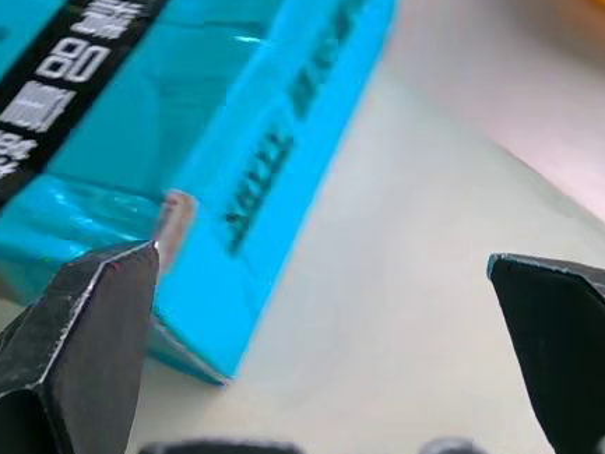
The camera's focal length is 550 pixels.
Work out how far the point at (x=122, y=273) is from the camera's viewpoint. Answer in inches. 3.1
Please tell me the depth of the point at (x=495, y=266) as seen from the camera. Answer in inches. 4.0
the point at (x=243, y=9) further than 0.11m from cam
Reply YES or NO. YES.
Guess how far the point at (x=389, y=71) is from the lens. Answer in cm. 24.8
